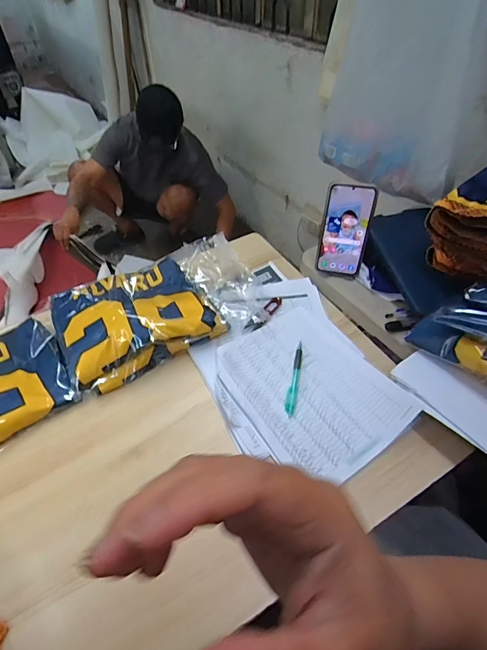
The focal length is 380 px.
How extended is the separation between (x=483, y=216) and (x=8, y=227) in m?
2.45

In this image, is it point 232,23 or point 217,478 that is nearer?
point 217,478

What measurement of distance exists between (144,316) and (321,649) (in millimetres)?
539

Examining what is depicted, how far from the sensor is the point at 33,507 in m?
0.49

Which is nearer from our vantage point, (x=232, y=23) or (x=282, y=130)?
(x=282, y=130)

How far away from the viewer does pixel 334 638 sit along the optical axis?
12.1 cm

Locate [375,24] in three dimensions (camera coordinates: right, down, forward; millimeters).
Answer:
(216, -493, 639)

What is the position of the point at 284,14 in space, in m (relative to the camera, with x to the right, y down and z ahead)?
(0.155, -1.197, 1.494)

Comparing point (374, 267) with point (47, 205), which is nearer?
point (374, 267)

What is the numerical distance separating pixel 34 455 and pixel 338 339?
0.51m

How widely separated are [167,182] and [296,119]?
0.64 meters

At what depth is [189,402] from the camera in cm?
59.8

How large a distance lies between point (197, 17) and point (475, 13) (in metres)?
1.80

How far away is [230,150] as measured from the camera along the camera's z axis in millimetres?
2109

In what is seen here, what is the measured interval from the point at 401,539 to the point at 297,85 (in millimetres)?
1490

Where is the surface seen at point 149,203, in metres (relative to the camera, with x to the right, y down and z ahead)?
(-0.477, -0.619, 1.920)

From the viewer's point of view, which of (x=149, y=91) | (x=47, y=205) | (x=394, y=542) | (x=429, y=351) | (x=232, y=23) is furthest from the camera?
(x=47, y=205)

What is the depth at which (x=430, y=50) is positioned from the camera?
1.940ft

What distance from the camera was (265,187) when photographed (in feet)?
6.35

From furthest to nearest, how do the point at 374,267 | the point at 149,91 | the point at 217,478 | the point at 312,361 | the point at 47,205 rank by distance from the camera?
the point at 47,205 > the point at 149,91 > the point at 374,267 > the point at 312,361 > the point at 217,478

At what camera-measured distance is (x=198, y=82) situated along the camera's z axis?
6.817 ft

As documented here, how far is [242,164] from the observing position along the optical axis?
2062 millimetres

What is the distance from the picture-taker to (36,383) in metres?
0.58
